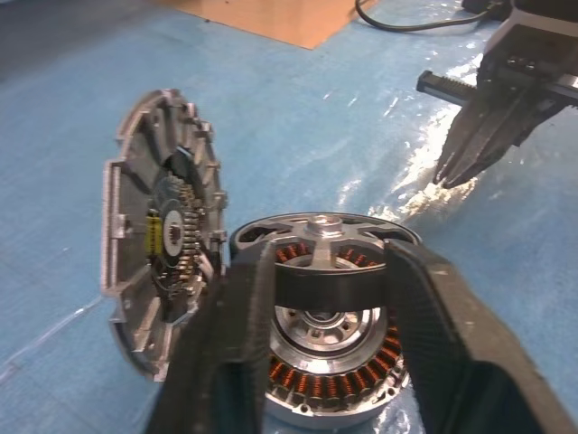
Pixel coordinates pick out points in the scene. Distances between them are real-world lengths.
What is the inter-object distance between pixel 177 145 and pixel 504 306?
193 millimetres

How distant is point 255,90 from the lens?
1.122 ft

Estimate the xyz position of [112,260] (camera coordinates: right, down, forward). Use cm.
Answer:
(-4.0, 1.0, 8.1)

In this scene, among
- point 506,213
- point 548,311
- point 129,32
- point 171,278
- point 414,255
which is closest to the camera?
point 414,255

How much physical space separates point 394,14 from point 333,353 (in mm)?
506

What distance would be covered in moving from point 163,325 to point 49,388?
103 mm

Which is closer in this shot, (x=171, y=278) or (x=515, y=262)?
(x=171, y=278)

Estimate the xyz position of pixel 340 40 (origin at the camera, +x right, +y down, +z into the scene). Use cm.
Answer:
(6.2, -21.7, 43.1)

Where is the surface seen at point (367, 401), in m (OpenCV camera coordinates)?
(0.030, 0.071, 0.137)

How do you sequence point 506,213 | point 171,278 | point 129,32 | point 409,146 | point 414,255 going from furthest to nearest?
point 129,32, point 409,146, point 506,213, point 171,278, point 414,255

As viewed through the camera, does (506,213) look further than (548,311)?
Yes

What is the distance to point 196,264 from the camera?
139 mm

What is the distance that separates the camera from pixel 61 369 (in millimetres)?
166

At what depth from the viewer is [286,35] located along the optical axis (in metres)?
0.43

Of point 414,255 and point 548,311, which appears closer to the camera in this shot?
point 414,255

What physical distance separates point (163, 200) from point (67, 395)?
0.11 metres

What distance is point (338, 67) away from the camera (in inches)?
15.15

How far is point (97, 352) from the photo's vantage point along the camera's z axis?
0.565 ft

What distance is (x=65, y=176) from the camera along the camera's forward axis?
249 mm

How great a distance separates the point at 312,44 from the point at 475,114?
27.2cm

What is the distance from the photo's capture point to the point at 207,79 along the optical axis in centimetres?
35.1

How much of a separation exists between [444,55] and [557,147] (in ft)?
0.58

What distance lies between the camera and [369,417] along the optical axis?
5.64 inches
